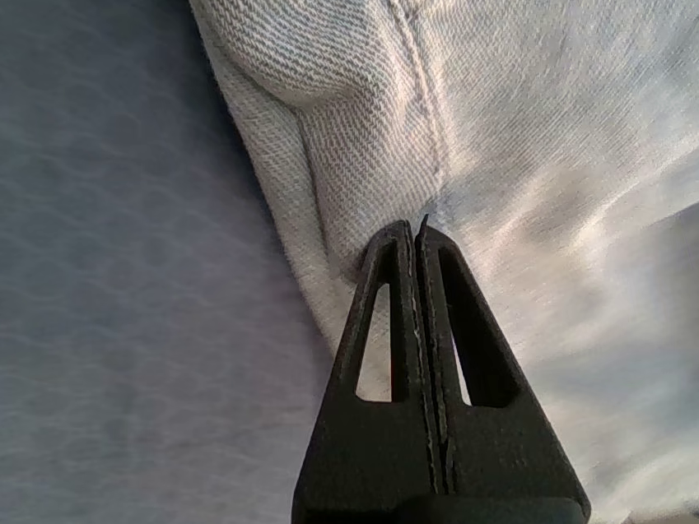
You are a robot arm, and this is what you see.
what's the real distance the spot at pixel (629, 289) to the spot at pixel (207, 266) 6.3 inches
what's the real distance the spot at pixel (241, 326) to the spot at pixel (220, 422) 1.0 inches
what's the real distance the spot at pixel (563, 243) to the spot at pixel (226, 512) 4.9 inches
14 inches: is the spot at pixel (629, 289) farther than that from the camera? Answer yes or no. No
